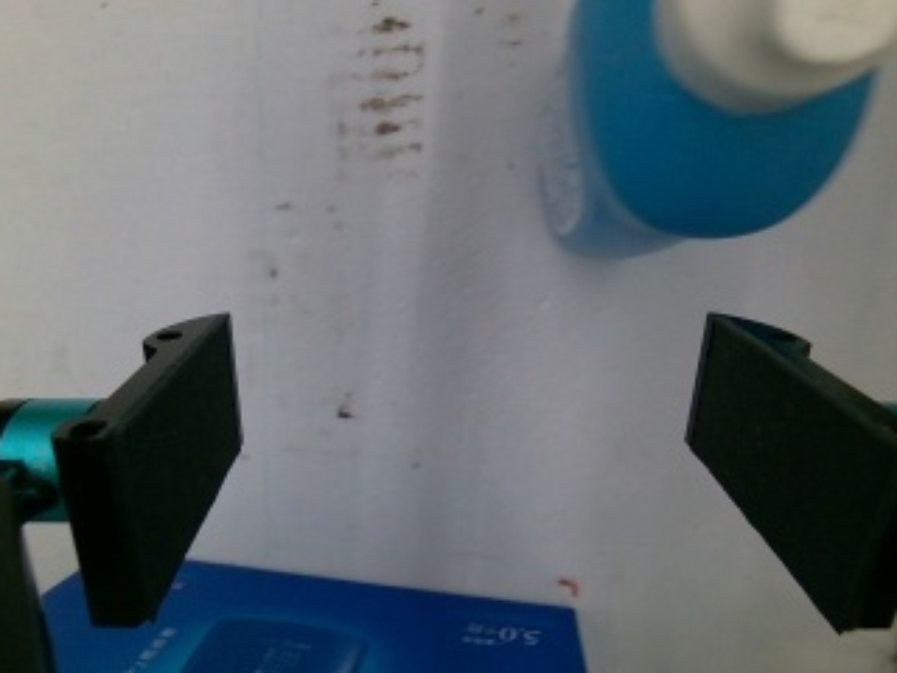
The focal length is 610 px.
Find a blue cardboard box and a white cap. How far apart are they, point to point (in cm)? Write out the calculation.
Blue cardboard box: pixel (248, 621), depth ~ 27.0 cm
White cap: pixel (755, 51), depth ~ 8.2 cm
Difference across the image ~ 20.5 cm
Depth difference = 27.0 - 8.2 = 18.8 cm
Straight-line distance = sqrt(difference across the image**2 + depth difference**2) = sqrt(20.5**2 + 18.8**2) = 27.8 cm
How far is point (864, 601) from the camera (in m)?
0.071
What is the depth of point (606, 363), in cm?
27.8
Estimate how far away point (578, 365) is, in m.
0.280
